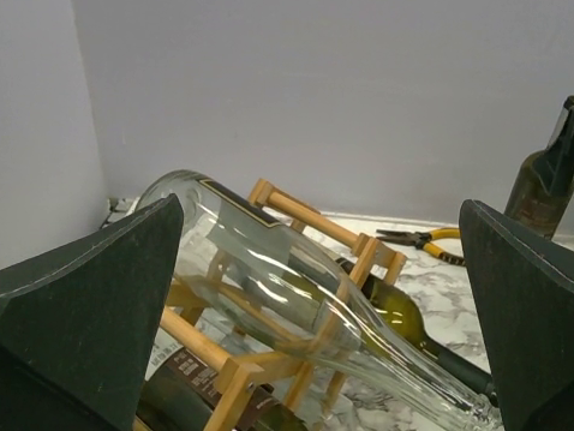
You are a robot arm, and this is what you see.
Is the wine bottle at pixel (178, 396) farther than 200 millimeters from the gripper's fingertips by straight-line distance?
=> yes
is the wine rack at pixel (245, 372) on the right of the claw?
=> no
